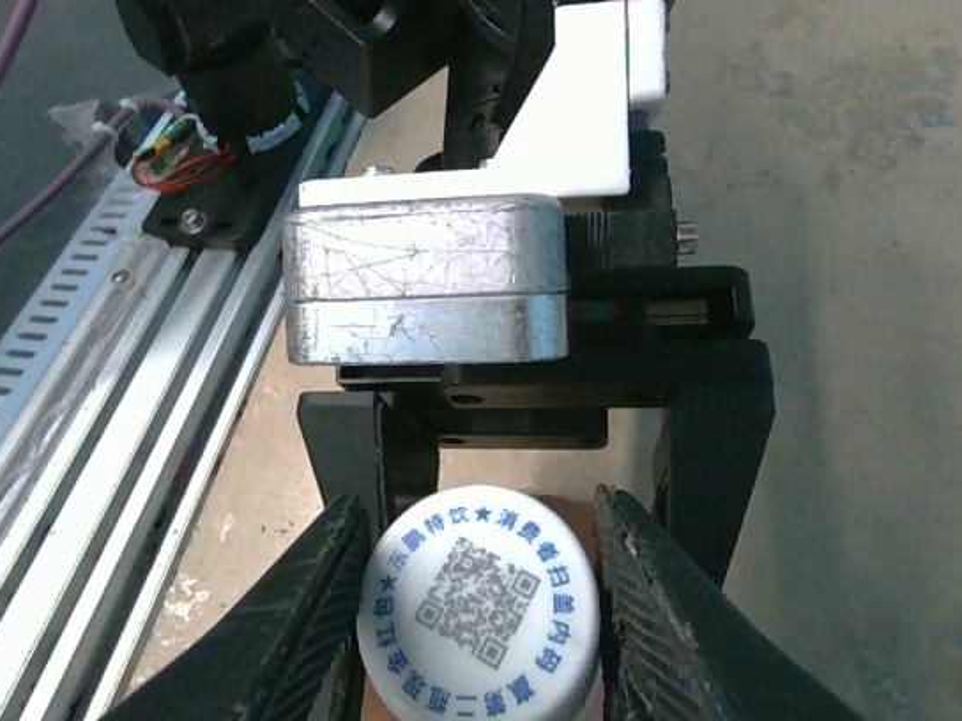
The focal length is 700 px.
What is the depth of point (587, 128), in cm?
10.2
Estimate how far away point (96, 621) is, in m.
0.275
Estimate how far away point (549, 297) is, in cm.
9.4
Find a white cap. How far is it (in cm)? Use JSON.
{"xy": [478, 615], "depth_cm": 8.2}
